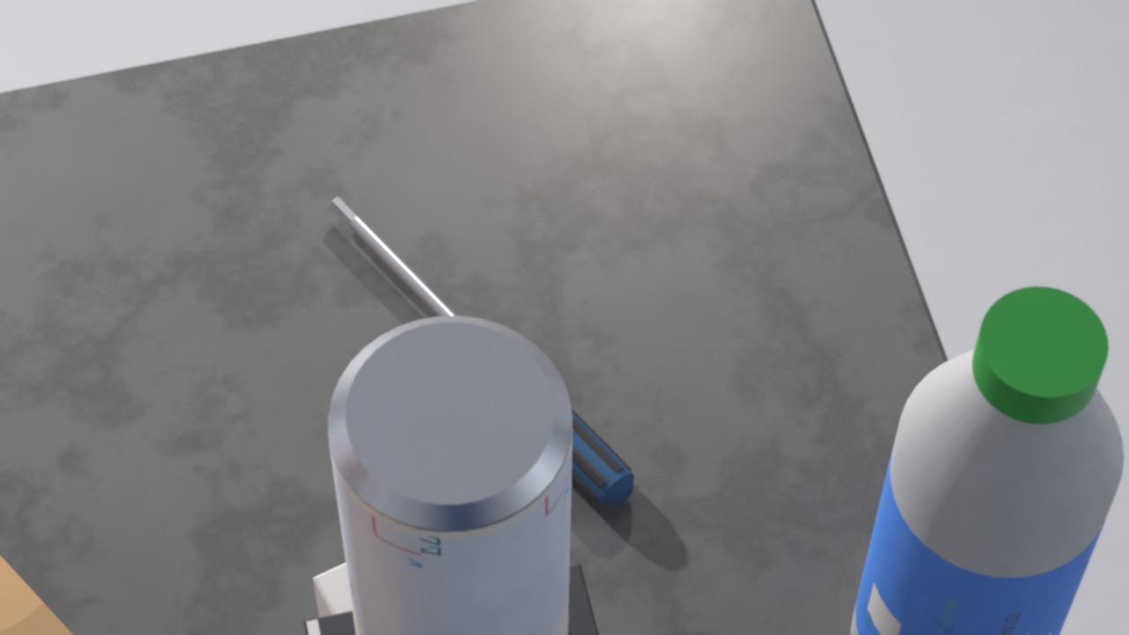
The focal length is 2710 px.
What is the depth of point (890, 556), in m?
0.704
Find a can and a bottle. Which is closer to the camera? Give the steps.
Can: pixel (454, 481), depth ≈ 57.5 cm
Bottle: pixel (997, 480), depth ≈ 65.0 cm
Compare the depths: 57.5 < 65.0
Answer: can
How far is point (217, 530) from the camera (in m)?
0.793
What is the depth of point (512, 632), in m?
0.628
